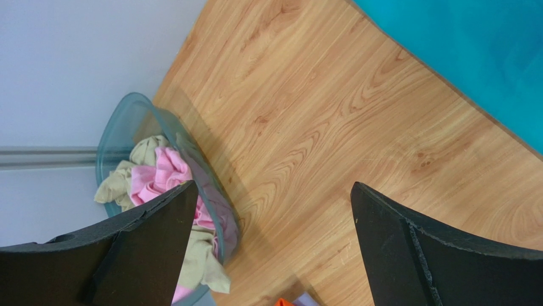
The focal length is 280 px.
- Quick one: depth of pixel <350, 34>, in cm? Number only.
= 33.9
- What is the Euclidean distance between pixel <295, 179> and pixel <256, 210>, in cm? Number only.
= 8.7
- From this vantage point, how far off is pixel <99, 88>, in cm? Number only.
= 49.5
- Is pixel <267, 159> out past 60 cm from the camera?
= No
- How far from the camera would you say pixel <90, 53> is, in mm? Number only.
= 443
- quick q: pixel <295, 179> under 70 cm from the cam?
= Yes
